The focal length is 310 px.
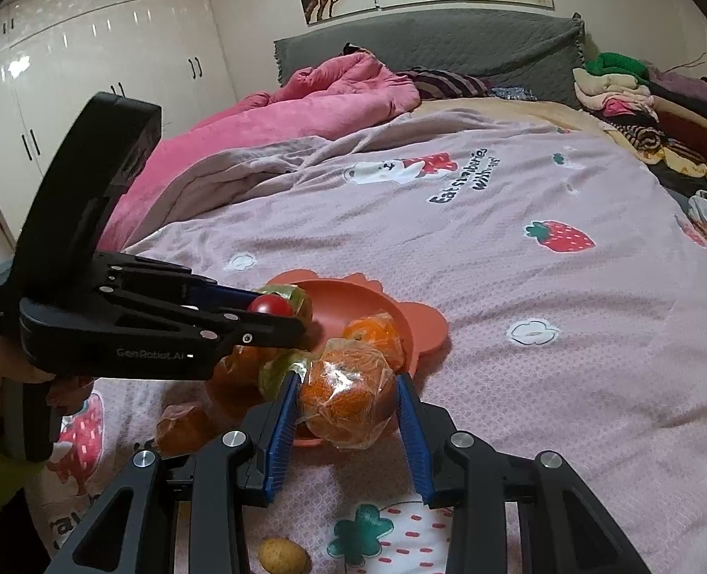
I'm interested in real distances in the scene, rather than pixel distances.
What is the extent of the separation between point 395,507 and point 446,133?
669 millimetres

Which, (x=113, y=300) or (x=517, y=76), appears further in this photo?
(x=517, y=76)

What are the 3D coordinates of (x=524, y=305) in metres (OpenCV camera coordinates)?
(0.118, 0.011, 0.189)

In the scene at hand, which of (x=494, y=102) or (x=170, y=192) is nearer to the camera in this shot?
(x=170, y=192)

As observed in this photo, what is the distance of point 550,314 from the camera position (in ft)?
0.580

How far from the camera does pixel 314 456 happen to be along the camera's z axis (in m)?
0.143

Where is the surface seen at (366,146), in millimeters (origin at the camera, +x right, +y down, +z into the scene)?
(25, -263, 533)

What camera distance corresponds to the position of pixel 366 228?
30.5cm

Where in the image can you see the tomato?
(270, 305)

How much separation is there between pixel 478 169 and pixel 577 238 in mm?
216

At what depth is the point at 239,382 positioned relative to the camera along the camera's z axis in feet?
0.587

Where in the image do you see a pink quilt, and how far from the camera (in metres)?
(270,121), 0.558 metres

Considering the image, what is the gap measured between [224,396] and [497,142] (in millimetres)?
619

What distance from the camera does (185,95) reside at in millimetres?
1944

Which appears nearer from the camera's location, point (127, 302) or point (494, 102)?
point (127, 302)

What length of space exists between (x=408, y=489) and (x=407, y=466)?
1.2 cm

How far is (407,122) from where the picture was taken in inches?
21.56

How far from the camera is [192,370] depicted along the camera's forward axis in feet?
0.337

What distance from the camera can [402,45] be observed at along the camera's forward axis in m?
1.477
